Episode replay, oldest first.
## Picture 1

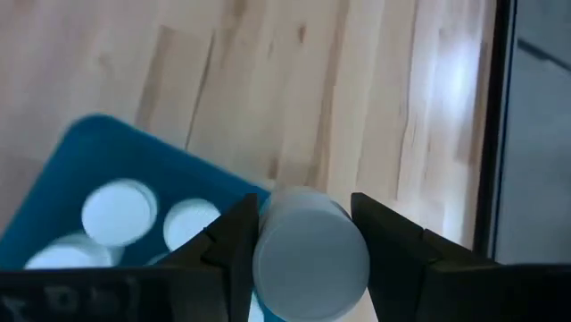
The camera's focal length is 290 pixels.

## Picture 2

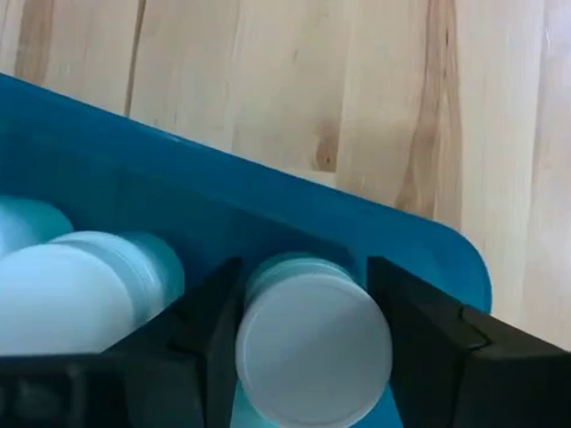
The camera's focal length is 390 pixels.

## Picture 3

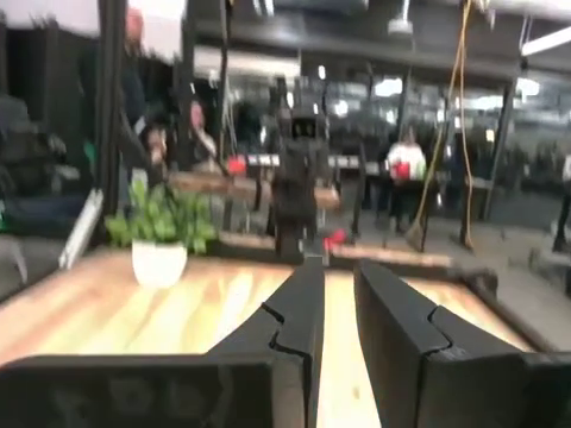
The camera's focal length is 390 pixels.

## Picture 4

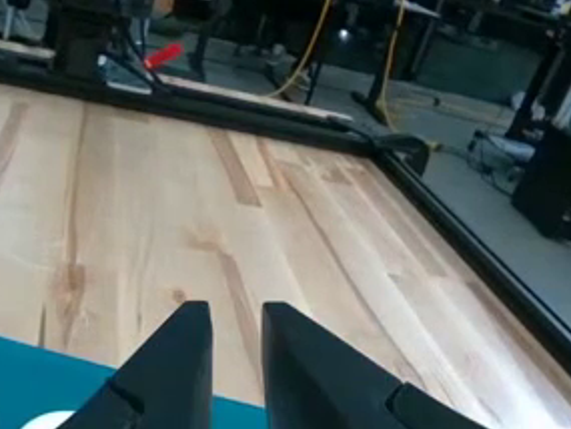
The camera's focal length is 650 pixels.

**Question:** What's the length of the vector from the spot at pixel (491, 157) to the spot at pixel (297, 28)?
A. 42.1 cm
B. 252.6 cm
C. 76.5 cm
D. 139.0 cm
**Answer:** D

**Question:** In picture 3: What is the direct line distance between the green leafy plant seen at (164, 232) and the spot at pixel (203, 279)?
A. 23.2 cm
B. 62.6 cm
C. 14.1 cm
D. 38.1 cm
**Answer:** C

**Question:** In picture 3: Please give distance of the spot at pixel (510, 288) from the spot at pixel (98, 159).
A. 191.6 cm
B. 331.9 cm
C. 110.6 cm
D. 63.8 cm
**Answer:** B

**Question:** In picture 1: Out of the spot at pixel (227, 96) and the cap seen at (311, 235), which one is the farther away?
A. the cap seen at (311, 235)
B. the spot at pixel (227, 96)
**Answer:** B

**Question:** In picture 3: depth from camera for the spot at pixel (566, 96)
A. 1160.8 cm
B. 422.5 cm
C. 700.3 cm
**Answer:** B

